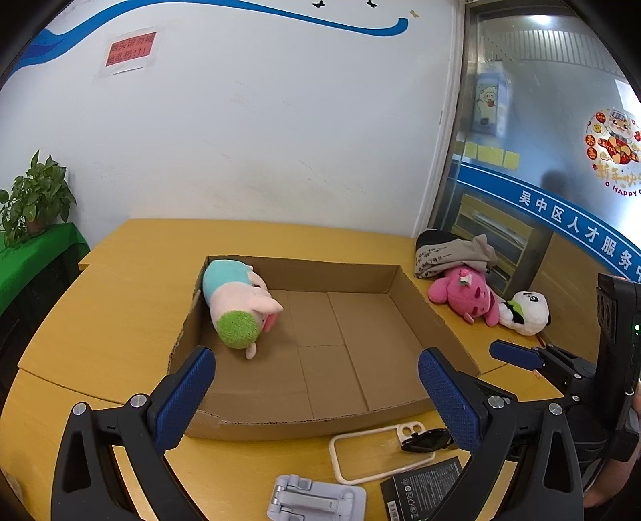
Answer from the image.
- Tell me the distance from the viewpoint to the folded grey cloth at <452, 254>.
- Approximately 69.9 cm.
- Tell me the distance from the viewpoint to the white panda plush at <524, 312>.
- Approximately 53.3 cm.
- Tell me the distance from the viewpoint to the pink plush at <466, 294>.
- Approximately 56.5 cm.
